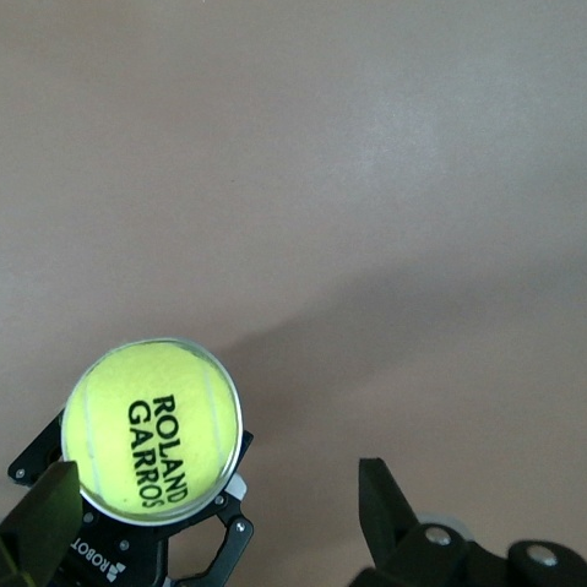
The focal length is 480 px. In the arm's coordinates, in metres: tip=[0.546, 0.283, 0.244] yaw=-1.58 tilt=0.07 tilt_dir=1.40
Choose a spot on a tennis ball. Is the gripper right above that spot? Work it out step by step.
Tennis ball: pixel (152, 430)
Spot straight below the gripper: (231, 426)
Error right in the image ≈ -0.031 m
Error up in the image ≈ 0.002 m
Image right, in the arm's axes = (cos(yaw), sin(yaw)) = (cos(-1.58), sin(-1.58)) = (-0.009, -1.000)
Image up, in the arm's axes = (-sin(yaw), cos(yaw)) = (1.000, -0.009)
Move = error right × image right + error up × image up = -0.031 × (-0.009, -1.000) + 0.002 × (1.000, -0.009) = (0.002, 0.031) m
New position = tip + move = (0.546, 0.283) + (0.002, 0.031) = (0.548, 0.314) m
Distance to move = √(0.002² + 0.031²) = 0.031 m
Lined up (within 0.02 m)? 0.031 ≥ 0.02, so no
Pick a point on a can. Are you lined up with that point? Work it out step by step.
Can: pixel (221, 380)
Spot straight below the gripper: (231, 426)
Error right in the image ≈ -0.005 m
Error up in the image ≈ 0.018 m
Image right, in the arm's axes = (cos(yaw), sin(yaw)) = (cos(-1.58), sin(-1.58)) = (-0.009, -1.000)
Image up, in the arm's axes = (-sin(yaw), cos(yaw)) = (1.000, -0.009)
Move = error right × image right + error up × image up = -0.005 × (-0.009, -1.000) + 0.018 × (1.000, -0.009) = (0.018, 0.005) m
New position = tip + move = (0.546, 0.283) + (0.018, 0.005) = (0.564, 0.288) m
Distance to move = √(0.018² + 0.005²) = 0.019 m
Lined up (within 0.02 m)? 0.019 < 0.02, so yes
